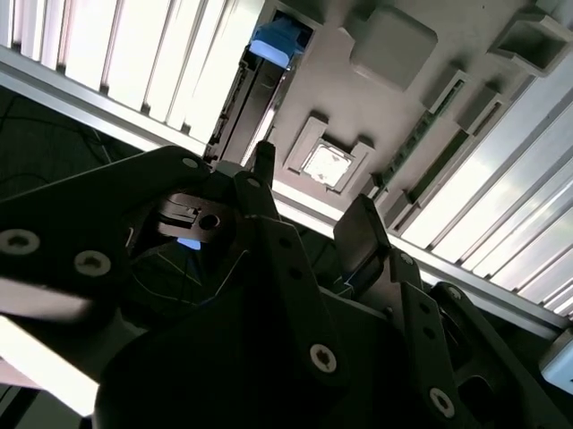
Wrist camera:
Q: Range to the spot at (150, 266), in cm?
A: Close to 146.6 cm.
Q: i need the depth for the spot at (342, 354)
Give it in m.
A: It's roughly 0.066 m from the lens.
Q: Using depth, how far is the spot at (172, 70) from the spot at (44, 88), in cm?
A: It comes to 12.4 cm.
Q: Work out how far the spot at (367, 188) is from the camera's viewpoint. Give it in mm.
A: 322 mm.
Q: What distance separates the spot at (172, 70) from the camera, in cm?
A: 30.1 cm, roughly.
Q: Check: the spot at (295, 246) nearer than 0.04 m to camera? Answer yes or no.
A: no
